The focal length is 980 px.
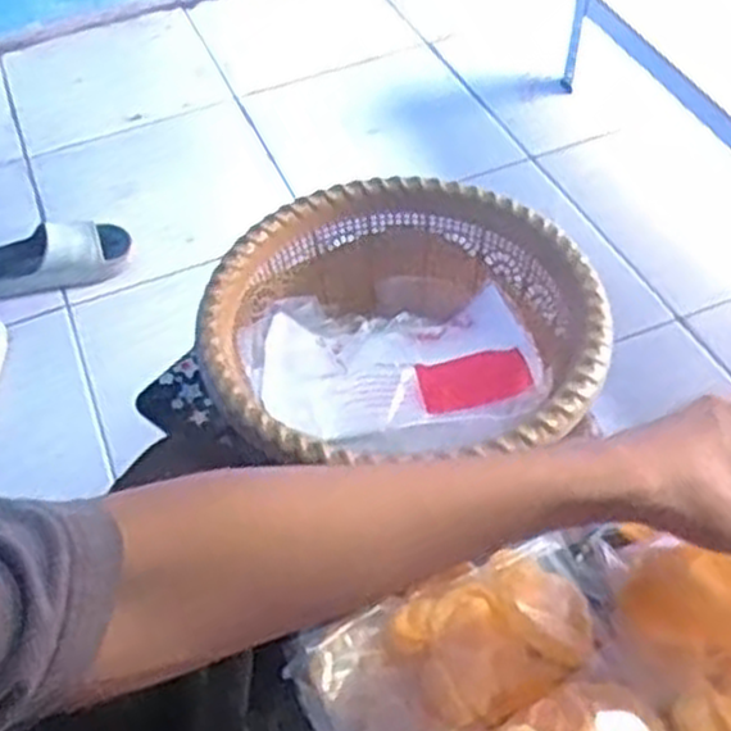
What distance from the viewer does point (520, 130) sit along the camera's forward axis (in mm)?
1728

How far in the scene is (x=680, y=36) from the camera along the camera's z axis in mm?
2060

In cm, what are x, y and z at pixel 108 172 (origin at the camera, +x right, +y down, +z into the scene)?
(-46.6, -34.8, 171.6)

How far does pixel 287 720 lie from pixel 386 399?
222 mm

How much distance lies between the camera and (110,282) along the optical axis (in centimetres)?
151.6

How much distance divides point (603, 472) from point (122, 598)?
8.67 inches

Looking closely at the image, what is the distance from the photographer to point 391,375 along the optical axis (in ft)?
2.392

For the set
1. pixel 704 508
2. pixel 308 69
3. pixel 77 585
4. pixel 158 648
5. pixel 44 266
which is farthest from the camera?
pixel 308 69

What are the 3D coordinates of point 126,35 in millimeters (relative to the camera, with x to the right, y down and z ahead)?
(-511, -705, 1993)

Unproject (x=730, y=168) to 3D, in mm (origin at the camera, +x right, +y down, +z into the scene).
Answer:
(619, -337, 1670)

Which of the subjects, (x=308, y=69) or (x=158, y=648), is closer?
(x=158, y=648)

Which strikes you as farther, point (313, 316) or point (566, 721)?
point (313, 316)

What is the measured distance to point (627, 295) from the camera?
1480 millimetres

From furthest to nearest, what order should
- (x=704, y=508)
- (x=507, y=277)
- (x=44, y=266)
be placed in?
(x=44, y=266) → (x=507, y=277) → (x=704, y=508)

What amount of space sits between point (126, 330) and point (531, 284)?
0.936 metres

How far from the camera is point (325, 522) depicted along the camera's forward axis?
40.8 cm

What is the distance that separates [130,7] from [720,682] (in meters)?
1.866

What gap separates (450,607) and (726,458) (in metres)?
0.206

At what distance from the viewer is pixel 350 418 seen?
719 millimetres

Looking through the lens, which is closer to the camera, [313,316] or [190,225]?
[313,316]

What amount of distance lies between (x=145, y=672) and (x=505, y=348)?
430mm

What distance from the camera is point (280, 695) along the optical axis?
2.024ft

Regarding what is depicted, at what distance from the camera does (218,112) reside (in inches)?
69.73
